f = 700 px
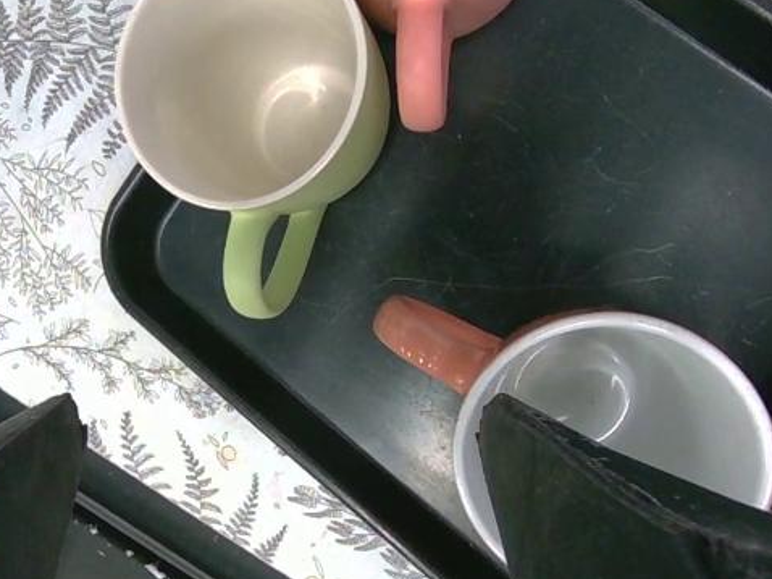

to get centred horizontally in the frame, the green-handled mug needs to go right.
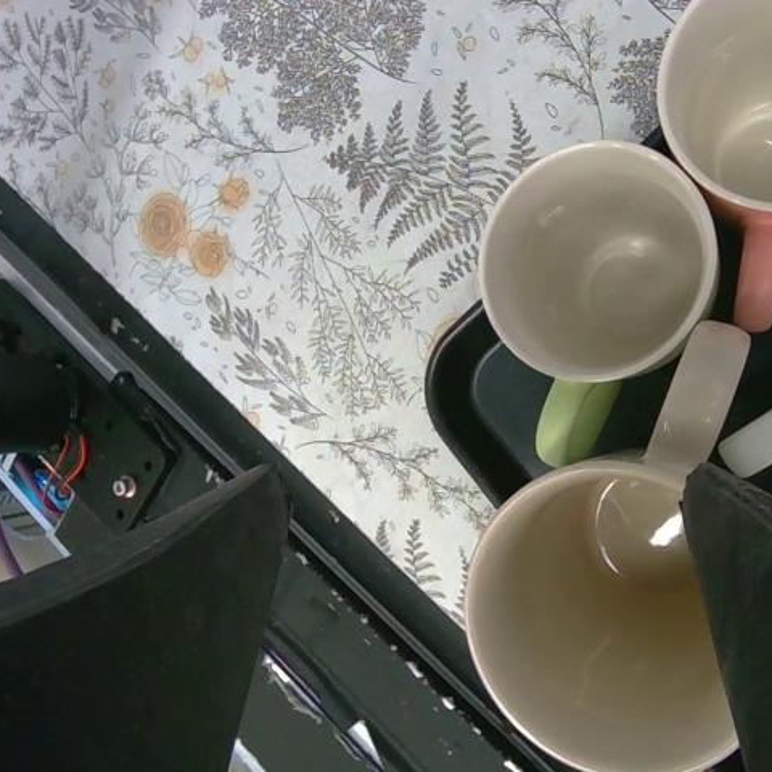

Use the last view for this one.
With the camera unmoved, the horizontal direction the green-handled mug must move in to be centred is left.
